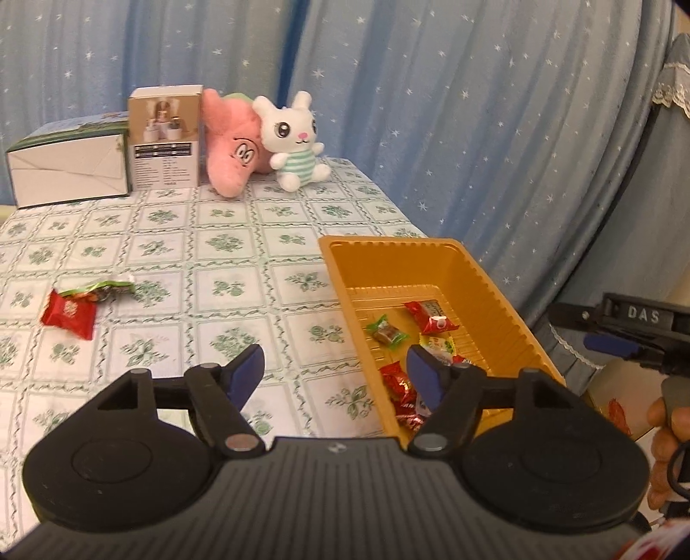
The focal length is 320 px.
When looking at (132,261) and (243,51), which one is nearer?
(132,261)

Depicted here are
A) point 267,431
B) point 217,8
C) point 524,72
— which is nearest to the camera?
point 267,431

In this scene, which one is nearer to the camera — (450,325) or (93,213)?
(450,325)

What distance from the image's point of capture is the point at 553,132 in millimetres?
813

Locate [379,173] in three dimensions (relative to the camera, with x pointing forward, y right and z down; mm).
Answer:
(903, 125, -289)

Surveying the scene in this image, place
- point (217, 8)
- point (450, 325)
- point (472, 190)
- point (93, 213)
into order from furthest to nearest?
1. point (472, 190)
2. point (217, 8)
3. point (93, 213)
4. point (450, 325)

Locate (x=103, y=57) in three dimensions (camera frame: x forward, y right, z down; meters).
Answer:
(0.531, -0.614, -0.566)

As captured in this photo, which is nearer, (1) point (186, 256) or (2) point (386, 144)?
(1) point (186, 256)

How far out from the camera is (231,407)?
0.074m

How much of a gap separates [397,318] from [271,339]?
6.21 inches

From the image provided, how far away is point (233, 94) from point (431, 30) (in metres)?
0.531

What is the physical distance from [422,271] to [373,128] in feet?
1.778

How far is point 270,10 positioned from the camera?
514 mm

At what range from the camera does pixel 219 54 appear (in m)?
0.616

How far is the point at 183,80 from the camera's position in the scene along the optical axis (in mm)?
648

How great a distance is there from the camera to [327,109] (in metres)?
0.709

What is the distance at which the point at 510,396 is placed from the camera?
3.23 inches

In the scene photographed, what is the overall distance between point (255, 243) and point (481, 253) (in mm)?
976

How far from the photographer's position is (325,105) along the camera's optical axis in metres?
0.700

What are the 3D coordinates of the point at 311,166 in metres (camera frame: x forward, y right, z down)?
(0.590, -0.048, -0.203)

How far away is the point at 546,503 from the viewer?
0.036 meters

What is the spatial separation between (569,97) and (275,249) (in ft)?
3.423

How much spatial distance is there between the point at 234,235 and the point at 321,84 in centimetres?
45.7
